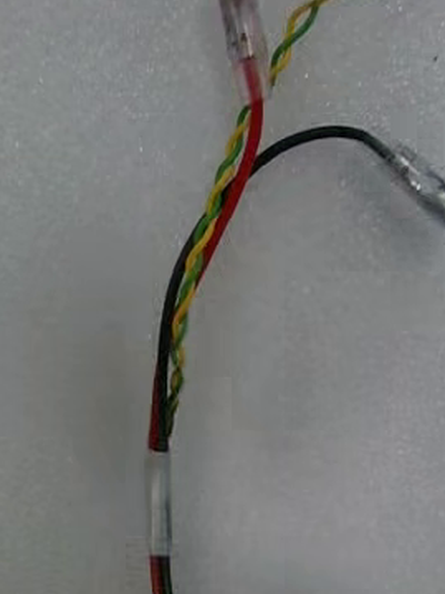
pixel 315,386 depth from viewpoint: 12 cm
pixel 359,53 depth from viewpoint: 11 cm
pixel 191,311 depth from viewpoint: 12 cm
pixel 73,288 depth from viewpoint: 12 cm
pixel 33,429 depth from viewpoint: 12 cm
pixel 60,90 depth from viewpoint: 11 cm
distance from camera to pixel 194,153: 11 cm
